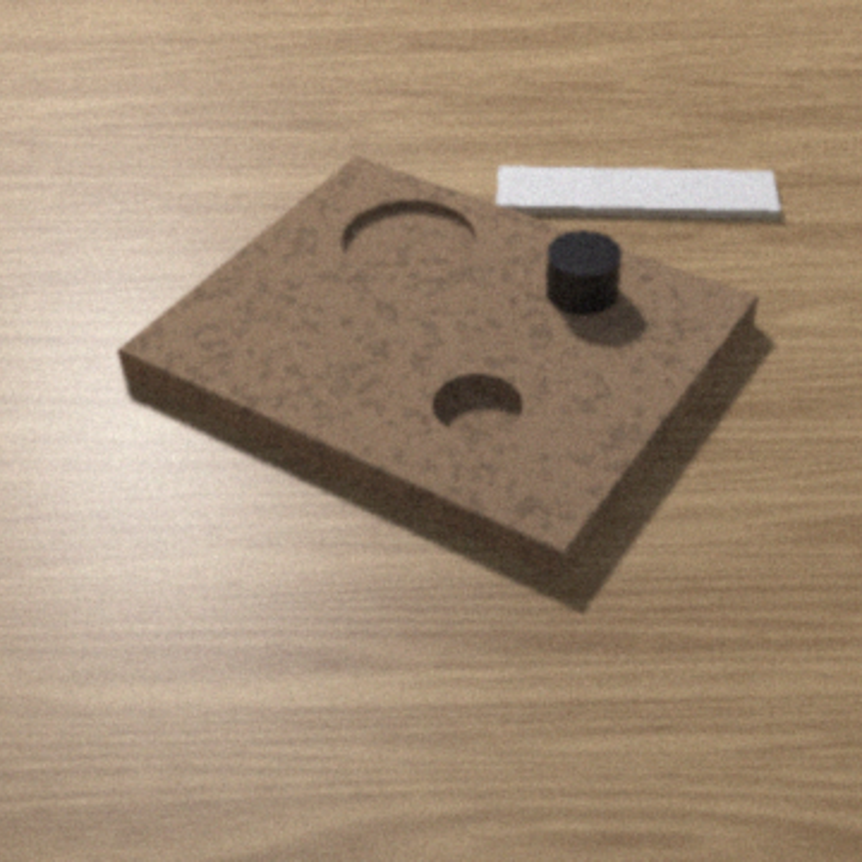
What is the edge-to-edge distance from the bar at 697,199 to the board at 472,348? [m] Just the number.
0.008
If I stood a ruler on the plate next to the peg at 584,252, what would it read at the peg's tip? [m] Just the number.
0.014
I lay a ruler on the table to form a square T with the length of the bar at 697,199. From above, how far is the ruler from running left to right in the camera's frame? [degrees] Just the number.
85
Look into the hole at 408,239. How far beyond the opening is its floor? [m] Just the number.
0.003
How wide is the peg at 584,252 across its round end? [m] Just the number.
0.020
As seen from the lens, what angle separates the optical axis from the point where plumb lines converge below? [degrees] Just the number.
46
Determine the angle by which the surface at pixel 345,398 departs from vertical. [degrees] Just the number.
90
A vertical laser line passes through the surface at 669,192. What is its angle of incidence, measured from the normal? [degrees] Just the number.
0
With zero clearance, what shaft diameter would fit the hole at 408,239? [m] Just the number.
0.039
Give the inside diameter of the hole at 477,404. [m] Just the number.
0.023
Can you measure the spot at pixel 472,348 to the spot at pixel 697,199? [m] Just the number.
0.103
